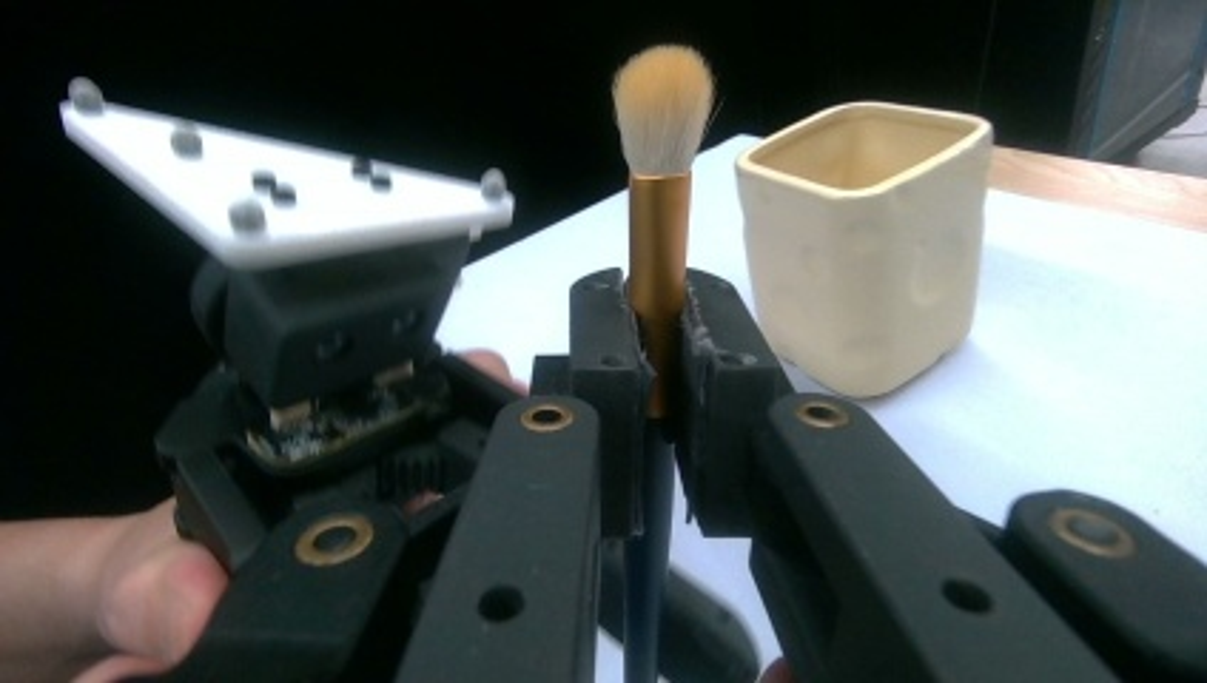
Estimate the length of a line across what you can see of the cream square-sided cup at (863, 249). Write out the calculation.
True size ≈ 9.9 cm
Edges: (745, 237), (977, 261)
Apparent size = √((977 − 745)² + (261 − 237)²) = 233 px
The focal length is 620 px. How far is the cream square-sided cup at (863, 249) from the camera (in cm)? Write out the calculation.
Depth = focal length × true size ÷ apparent size = 620 × 9.9 ÷ 233 = 26.3 cm
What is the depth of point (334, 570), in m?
0.054
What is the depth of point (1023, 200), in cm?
39.5
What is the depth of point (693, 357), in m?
0.087
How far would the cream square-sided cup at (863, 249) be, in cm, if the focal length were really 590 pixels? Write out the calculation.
Depth = focal length × true size ÷ apparent size = 590 × 9.9 ÷ 233 = 25.1 cm
